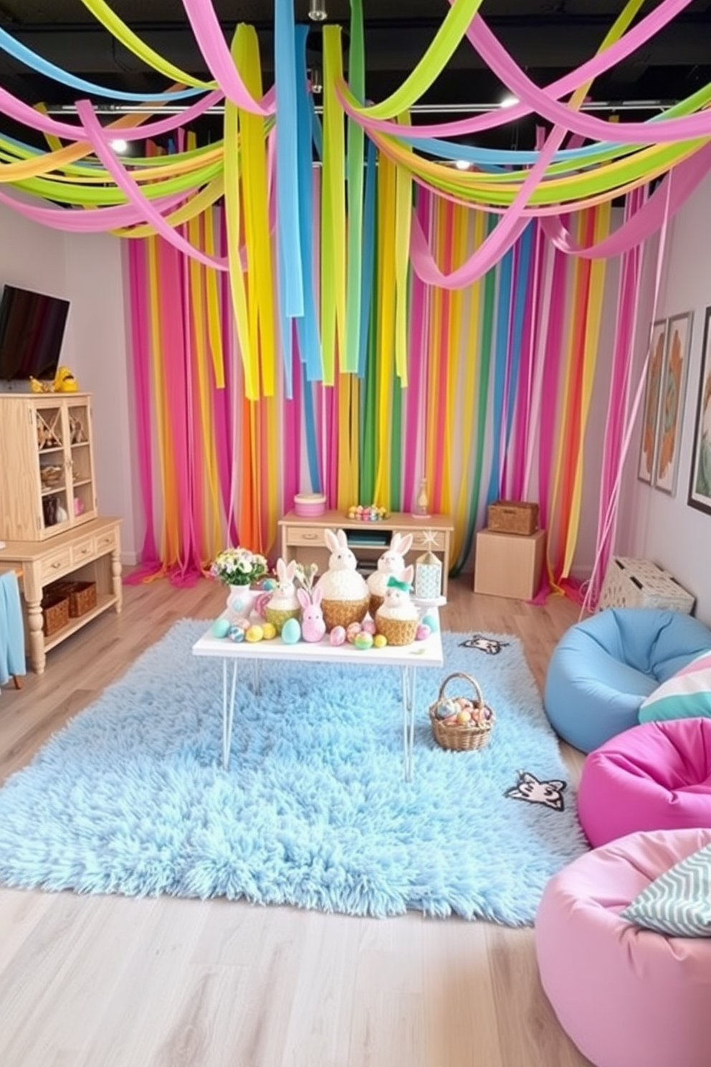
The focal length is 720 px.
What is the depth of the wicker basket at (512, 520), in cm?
489.8
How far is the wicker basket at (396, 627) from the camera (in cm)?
272.1
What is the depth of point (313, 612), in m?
2.75
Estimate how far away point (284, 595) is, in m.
2.83
